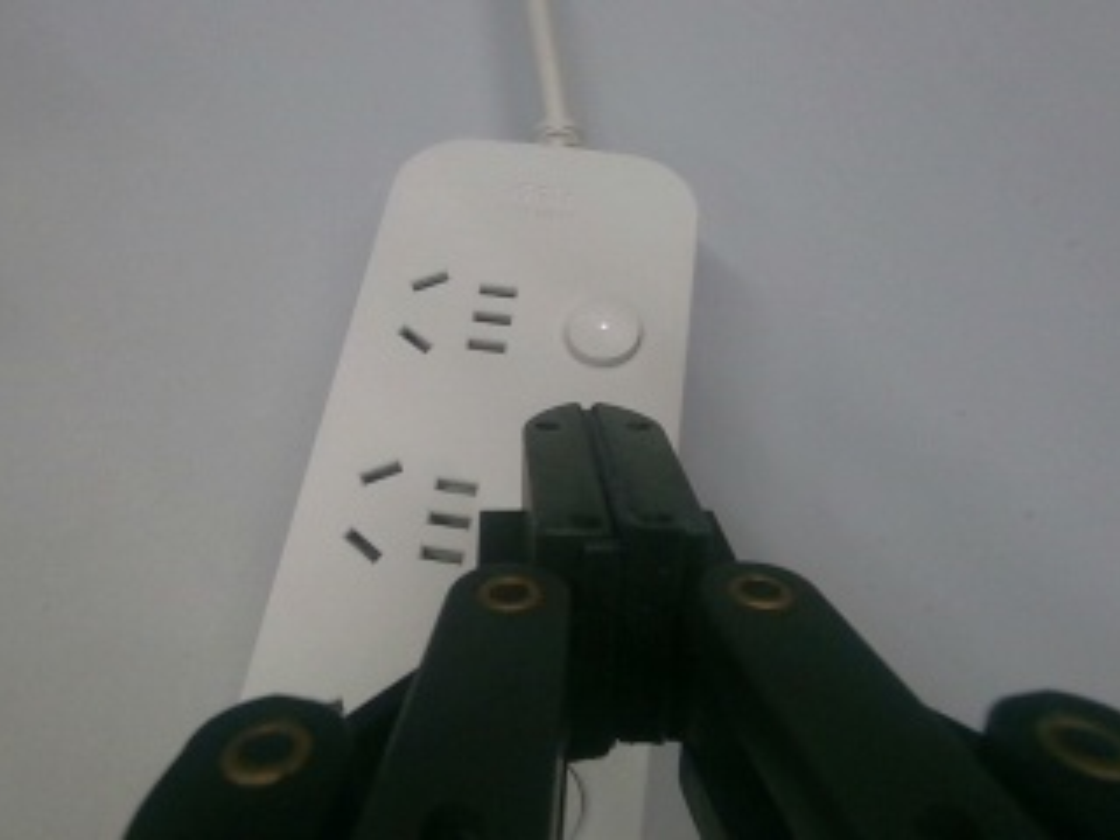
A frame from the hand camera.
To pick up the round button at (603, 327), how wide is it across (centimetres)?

1.3cm

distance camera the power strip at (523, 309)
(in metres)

0.151m

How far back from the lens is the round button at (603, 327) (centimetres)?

14.7cm

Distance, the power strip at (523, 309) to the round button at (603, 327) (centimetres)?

1.6cm

